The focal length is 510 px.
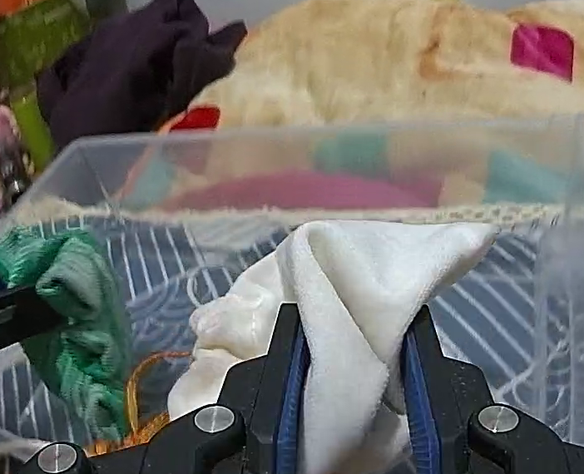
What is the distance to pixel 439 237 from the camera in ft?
0.407

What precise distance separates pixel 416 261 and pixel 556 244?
121 millimetres

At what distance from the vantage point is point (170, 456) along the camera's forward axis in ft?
0.233

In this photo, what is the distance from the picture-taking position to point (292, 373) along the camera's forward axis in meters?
0.094

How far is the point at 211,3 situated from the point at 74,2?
465 millimetres

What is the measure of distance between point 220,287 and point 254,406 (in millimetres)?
179

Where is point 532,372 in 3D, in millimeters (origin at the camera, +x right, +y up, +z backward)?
(91, -54, -180)

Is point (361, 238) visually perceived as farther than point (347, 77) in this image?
No

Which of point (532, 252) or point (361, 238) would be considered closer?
point (361, 238)

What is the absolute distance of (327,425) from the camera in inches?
3.77

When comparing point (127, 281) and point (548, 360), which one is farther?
point (127, 281)

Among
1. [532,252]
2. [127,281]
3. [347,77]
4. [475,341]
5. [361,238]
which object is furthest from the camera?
[347,77]

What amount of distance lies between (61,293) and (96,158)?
132 millimetres

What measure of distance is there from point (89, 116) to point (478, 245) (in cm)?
64.3

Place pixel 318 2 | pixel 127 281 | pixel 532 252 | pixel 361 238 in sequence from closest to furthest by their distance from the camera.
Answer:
pixel 361 238
pixel 532 252
pixel 127 281
pixel 318 2

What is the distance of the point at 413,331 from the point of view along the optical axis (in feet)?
0.343

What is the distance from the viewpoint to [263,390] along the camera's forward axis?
88mm

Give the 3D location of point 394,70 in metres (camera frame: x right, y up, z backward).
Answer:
(0.126, 0.208, -0.611)

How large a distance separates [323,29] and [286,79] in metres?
0.100

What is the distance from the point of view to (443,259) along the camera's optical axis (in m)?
0.118

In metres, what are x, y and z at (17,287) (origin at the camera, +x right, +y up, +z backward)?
(-0.096, -0.019, -0.161)

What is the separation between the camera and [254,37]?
0.757 meters

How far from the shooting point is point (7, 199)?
2.801 feet
